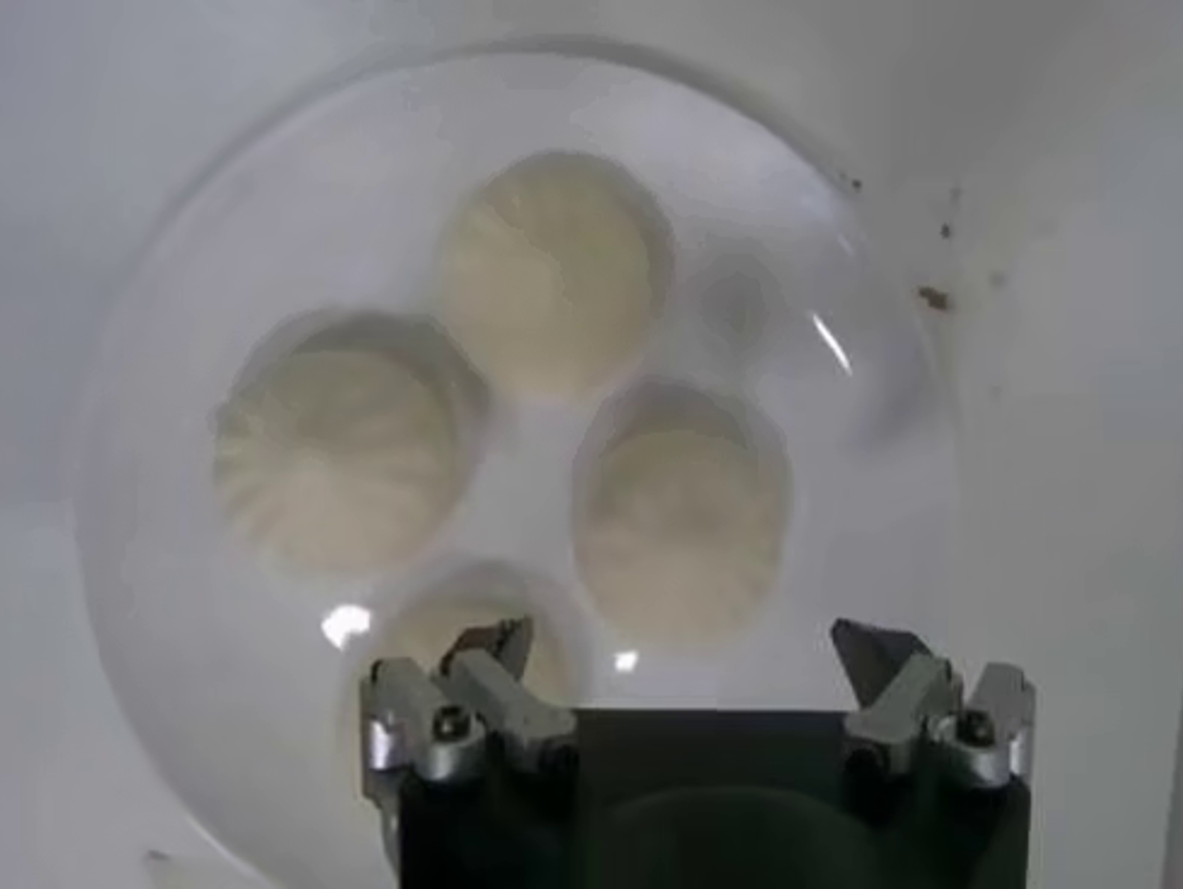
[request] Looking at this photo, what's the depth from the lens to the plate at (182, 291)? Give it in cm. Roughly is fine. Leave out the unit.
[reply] 27
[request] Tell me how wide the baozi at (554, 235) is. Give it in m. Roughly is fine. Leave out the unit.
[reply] 0.09
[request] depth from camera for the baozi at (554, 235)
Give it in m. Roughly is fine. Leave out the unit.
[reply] 0.30
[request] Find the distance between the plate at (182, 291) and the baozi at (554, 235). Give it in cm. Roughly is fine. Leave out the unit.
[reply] 13
